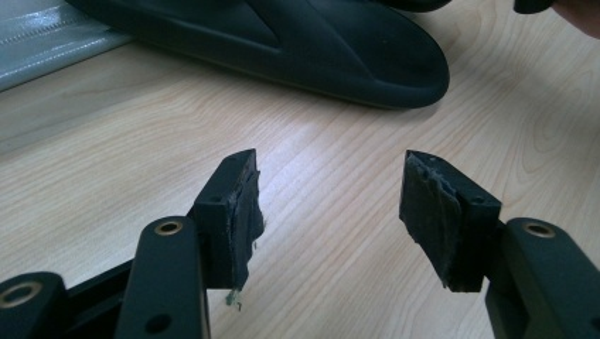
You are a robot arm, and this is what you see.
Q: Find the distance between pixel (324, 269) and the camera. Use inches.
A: Looking through the camera, pixel (324, 269) is about 6.3 in away.
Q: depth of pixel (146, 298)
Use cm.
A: In this image, the depth of pixel (146, 298) is roughly 5.2 cm.
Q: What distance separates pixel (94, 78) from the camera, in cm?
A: The estimated depth of pixel (94, 78) from the camera is 17.8 cm.
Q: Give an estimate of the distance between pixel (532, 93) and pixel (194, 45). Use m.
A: The distance of pixel (532, 93) from pixel (194, 45) is about 0.296 m.
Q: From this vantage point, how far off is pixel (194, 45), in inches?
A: From the lens, pixel (194, 45) is about 7.1 in away.
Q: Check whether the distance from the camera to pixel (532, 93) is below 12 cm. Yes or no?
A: No
